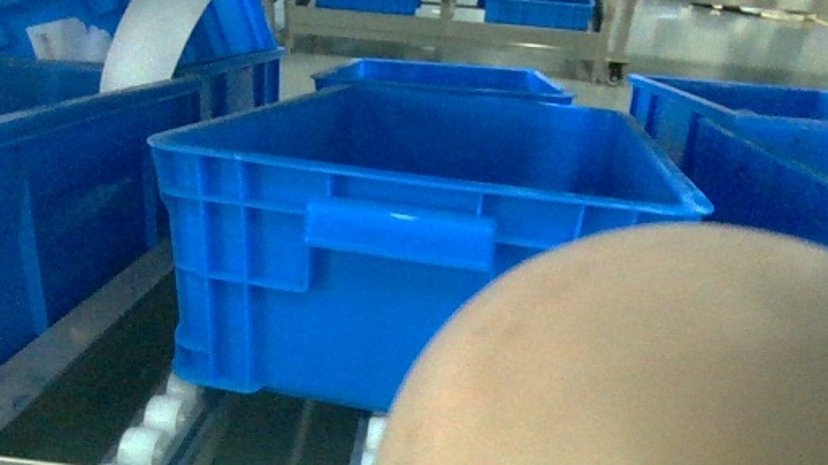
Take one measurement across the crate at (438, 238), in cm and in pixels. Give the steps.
True size ≈ 31.4 cm
Edge pixels: (177, 267), (708, 210)
Size in the image = √((708 − 177)² + (267 − 210)²) = 534 px
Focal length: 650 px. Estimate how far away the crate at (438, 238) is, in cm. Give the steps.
Depth = focal length × true size / size in the image = 650 × 31.4 / 534 = 38.2 cm
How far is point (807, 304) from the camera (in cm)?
7.8
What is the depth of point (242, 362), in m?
0.441
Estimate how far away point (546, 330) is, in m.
0.084
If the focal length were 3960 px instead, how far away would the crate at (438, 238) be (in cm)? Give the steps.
Depth = focal length × true size / size in the image = 3960 × 31.4 / 534 = 232.9 cm
